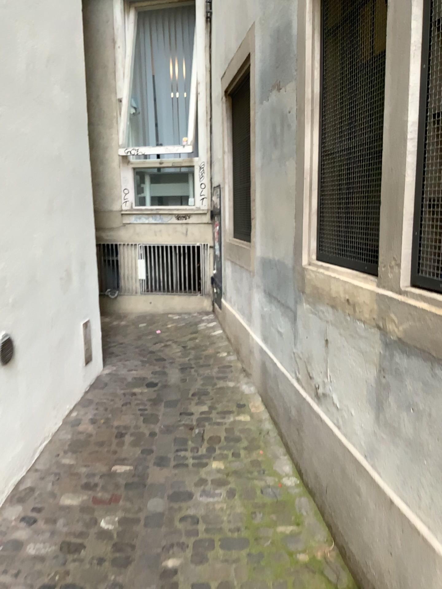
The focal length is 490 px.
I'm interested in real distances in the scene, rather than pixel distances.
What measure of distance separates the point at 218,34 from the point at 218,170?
1195 millimetres

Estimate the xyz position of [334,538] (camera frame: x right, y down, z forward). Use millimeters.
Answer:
(455, 1003, 1981)

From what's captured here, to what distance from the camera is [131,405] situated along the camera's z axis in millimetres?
3248

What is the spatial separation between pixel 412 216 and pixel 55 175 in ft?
7.20

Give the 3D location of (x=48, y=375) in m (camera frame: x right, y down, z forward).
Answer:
(-0.98, 0.50, 2.82)

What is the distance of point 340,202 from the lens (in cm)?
212

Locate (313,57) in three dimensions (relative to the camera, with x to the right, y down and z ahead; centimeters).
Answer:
(40, -99, 213)

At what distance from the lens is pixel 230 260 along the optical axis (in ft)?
14.4

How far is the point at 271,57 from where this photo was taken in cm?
281

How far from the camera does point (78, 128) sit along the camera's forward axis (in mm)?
3441

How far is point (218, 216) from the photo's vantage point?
473cm

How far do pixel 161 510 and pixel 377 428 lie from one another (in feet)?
3.70

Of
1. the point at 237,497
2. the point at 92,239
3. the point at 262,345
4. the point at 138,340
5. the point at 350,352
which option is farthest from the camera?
the point at 138,340

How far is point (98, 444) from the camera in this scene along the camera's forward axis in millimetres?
2762

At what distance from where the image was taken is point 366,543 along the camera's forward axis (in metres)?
1.70

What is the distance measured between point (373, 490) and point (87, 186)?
2856mm

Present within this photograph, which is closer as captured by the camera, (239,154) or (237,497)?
(237,497)

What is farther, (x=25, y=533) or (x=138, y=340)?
(x=138, y=340)

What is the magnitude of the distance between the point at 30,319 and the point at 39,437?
0.65 m

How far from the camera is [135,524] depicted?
2.13 m

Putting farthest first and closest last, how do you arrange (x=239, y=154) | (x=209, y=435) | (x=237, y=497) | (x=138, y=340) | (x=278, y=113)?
(x=138, y=340), (x=239, y=154), (x=209, y=435), (x=278, y=113), (x=237, y=497)

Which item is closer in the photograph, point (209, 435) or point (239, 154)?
point (209, 435)

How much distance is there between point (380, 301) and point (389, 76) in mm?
686
